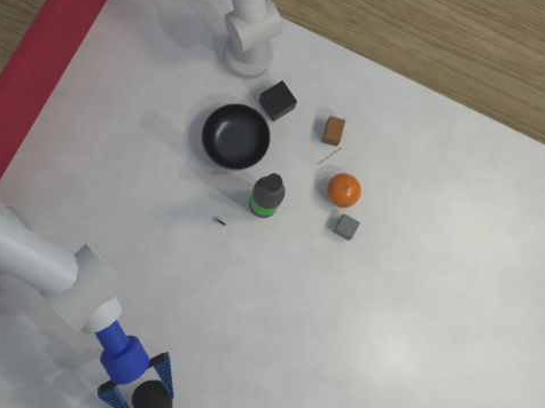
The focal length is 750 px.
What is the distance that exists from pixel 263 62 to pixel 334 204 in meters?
0.33

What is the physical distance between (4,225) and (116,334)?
0.908ft

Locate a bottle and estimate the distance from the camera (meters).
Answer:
(266,196), 1.360 meters

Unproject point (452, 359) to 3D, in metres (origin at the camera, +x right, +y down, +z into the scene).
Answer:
(0.352, 0.305, 1.516)

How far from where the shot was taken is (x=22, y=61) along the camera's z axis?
51.25 inches

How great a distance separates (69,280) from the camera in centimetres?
120.3

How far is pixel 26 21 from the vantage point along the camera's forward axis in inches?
86.23

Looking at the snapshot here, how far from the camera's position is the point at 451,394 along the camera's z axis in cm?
150.4

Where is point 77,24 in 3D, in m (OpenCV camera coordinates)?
(-0.397, -0.365, 1.476)

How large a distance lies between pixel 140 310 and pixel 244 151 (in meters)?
0.39

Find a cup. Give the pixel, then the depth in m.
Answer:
(153, 407), 1.318 m

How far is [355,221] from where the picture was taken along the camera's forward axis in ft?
4.94

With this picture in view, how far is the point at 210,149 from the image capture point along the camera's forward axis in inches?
59.87

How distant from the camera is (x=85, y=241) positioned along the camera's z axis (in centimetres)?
148.5

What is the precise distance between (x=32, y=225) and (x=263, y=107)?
0.53 meters

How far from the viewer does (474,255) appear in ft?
5.11

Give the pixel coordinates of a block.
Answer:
[333, 131]
